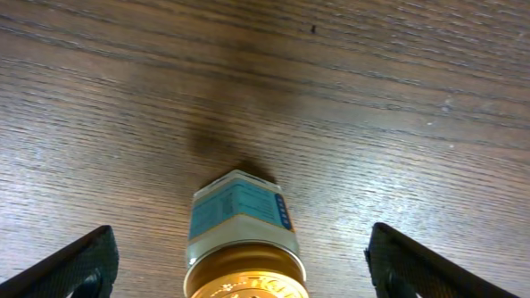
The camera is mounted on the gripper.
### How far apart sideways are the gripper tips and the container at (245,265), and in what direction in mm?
1 right

